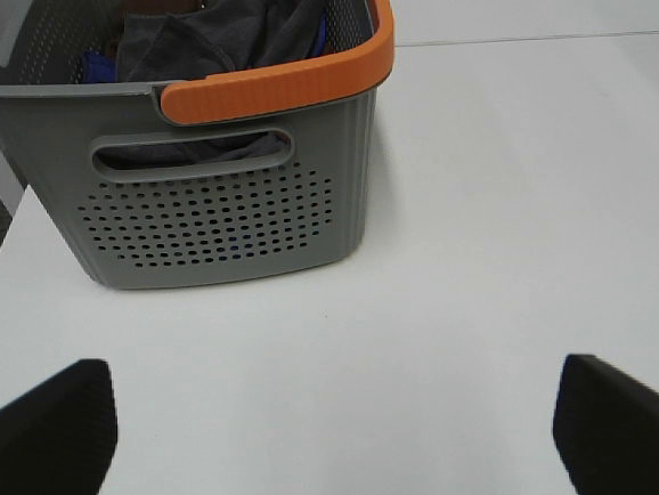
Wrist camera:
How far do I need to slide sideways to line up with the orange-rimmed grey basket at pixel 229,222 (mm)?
70 millimeters left
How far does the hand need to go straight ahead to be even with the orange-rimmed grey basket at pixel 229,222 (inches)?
10.8 inches
